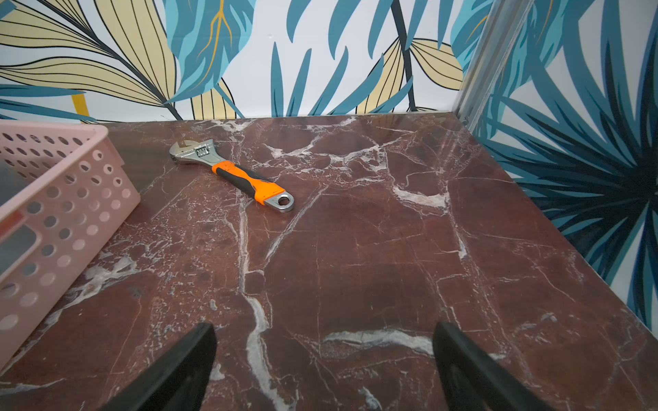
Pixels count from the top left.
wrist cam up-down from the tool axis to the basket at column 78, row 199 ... up: 0.003 meters
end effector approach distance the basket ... 0.111 meters
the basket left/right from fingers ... left: 0.207 meters
